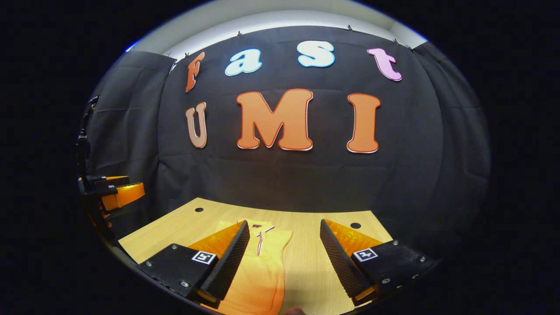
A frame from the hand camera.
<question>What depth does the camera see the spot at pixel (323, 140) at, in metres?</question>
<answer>approx. 0.582 metres</answer>
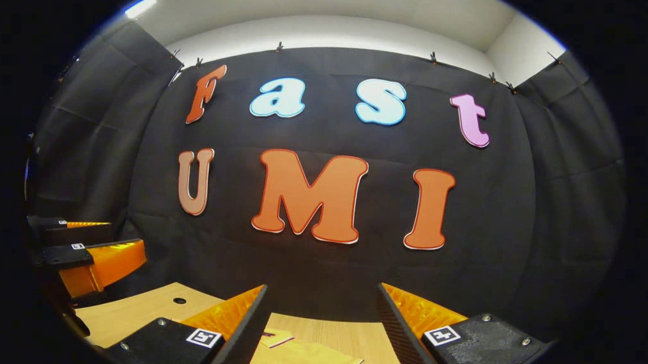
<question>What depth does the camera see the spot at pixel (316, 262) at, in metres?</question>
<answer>approx. 0.615 metres</answer>
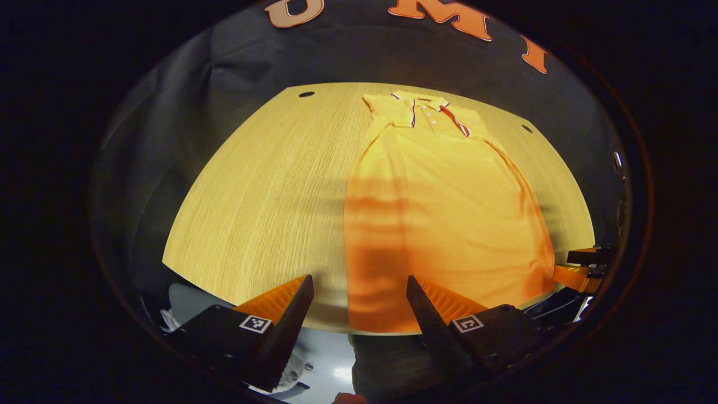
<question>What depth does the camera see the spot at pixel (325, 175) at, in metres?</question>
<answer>approx. 0.279 metres</answer>
